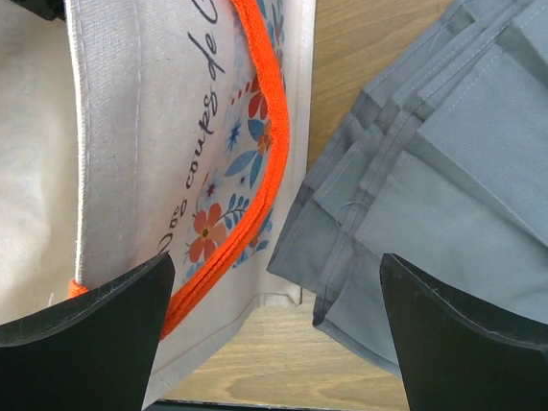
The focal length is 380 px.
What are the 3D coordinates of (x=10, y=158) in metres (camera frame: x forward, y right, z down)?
(0.247, -0.169, -0.030)

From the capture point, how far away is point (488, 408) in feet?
0.221

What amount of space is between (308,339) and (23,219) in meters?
0.252

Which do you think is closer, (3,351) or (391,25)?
(3,351)

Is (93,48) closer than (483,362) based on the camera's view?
No

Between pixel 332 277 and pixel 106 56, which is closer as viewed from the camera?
pixel 106 56

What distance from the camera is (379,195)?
276 millimetres

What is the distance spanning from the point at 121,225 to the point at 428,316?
10.9 centimetres

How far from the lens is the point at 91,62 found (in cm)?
11.7

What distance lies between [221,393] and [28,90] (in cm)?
33.3

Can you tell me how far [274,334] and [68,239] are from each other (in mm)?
205

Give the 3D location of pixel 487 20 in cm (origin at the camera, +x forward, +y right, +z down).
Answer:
(24.3, 14.1, -12.2)

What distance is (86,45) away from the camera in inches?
4.52

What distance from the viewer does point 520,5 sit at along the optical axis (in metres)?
0.219

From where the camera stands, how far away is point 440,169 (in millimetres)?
242

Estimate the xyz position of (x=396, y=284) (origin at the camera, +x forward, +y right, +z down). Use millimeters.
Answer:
(124, 41, 27)

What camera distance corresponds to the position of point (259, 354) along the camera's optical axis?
37.9 cm

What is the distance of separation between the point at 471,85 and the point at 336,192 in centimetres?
12.1

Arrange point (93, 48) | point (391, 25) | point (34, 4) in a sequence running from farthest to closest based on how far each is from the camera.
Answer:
point (391, 25) → point (34, 4) → point (93, 48)

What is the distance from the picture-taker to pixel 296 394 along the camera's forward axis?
36.3 centimetres

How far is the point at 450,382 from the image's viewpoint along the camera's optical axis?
83mm

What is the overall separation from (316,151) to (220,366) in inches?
9.81

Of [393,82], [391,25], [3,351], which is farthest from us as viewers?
[391,25]
